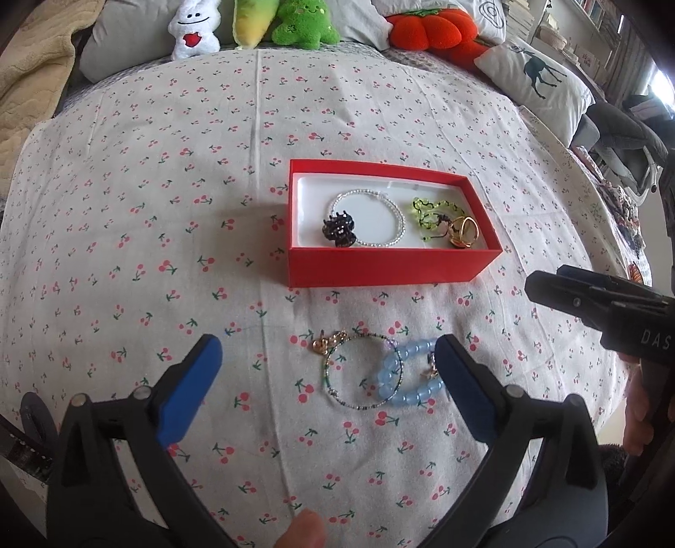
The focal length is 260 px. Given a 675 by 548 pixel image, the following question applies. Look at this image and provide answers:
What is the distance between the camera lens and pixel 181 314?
0.174 metres

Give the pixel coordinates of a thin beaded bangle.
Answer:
(358,370)

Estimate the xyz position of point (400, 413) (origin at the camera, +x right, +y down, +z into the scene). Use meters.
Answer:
(0.055, 0.110, 0.165)

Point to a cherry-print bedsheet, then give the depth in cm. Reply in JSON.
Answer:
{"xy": [168, 189], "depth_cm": 22.7}

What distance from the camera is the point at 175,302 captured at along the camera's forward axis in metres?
0.176

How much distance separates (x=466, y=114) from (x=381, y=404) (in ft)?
1.651

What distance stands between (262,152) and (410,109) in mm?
269

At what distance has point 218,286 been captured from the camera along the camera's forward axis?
0.189m

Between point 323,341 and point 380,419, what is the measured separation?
7.4 cm

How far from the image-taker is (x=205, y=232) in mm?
209

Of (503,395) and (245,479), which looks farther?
(245,479)

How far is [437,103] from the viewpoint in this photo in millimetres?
373

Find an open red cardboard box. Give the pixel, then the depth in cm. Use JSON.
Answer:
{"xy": [379, 266], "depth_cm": 18.6}

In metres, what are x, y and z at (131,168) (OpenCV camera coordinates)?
(-0.233, -0.116, 0.231)

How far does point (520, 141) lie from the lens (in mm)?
393

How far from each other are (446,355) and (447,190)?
0.615 feet

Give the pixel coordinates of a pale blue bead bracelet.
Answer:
(386, 377)

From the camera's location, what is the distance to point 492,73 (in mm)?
500

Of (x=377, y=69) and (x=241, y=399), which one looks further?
(x=377, y=69)

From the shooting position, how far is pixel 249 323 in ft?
0.597

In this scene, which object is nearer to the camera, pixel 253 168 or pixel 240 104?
pixel 253 168
